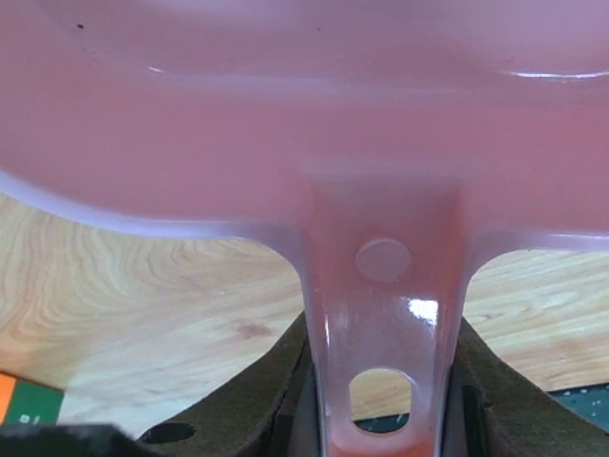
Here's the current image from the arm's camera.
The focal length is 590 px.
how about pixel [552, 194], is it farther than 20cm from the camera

No.

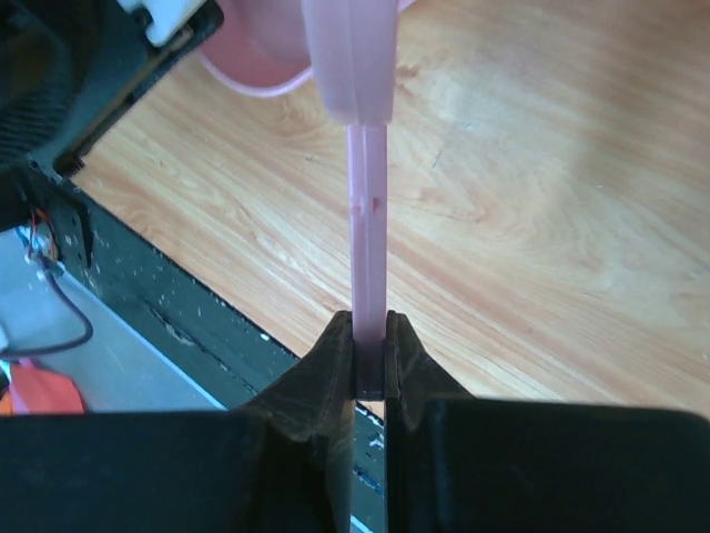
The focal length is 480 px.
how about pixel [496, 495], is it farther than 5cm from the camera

No.

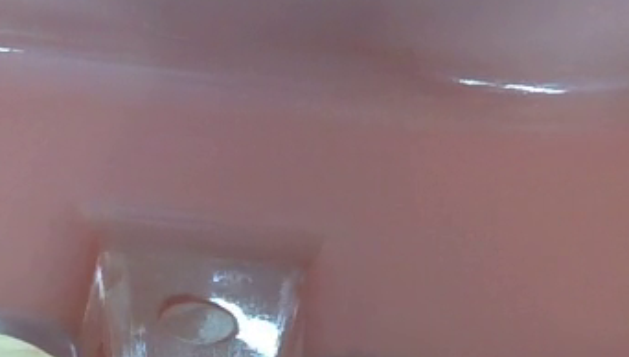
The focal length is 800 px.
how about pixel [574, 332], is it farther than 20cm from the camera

No.

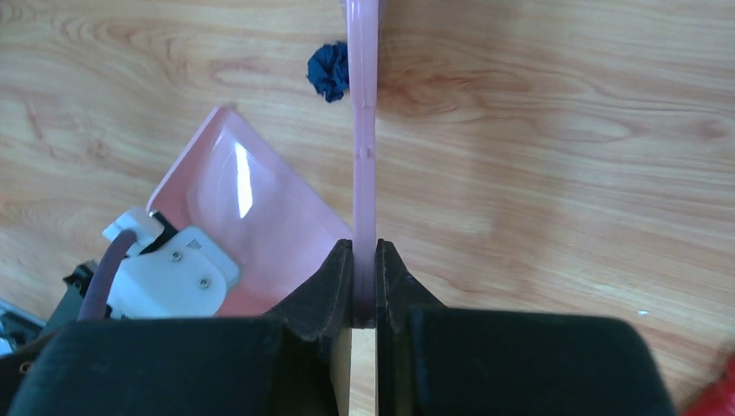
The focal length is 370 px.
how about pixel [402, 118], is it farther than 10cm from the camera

Yes.

